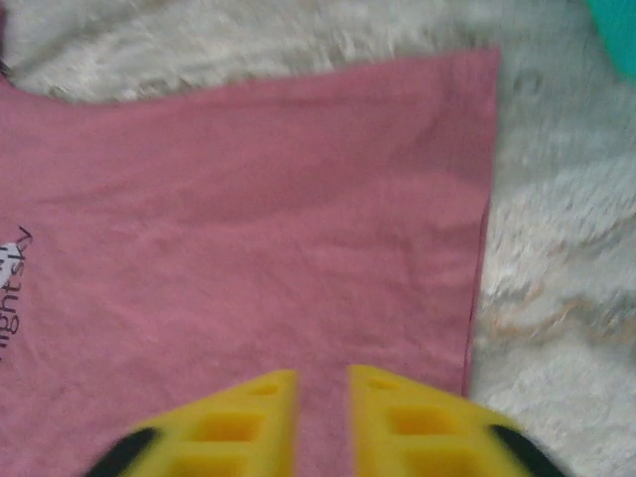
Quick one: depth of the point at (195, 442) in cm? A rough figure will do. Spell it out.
six centimetres

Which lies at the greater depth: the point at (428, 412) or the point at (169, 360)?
the point at (169, 360)

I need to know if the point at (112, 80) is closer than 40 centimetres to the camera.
yes

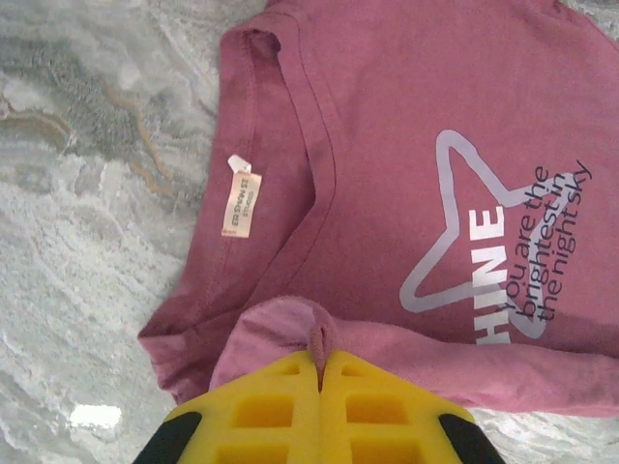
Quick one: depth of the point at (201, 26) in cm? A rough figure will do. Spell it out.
twenty-two centimetres

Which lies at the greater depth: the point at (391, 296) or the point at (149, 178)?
the point at (391, 296)

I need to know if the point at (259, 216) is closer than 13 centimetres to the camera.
no

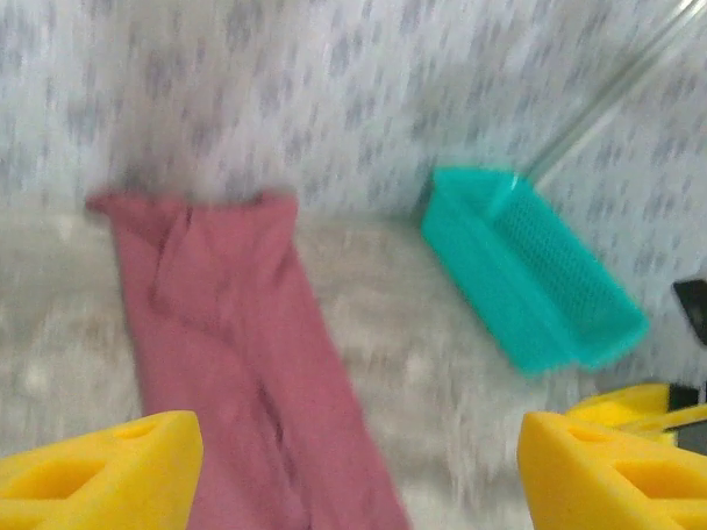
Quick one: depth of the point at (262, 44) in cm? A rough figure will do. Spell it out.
forty-three centimetres

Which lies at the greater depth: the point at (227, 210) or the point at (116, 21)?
the point at (227, 210)

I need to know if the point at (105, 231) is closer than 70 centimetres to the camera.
yes

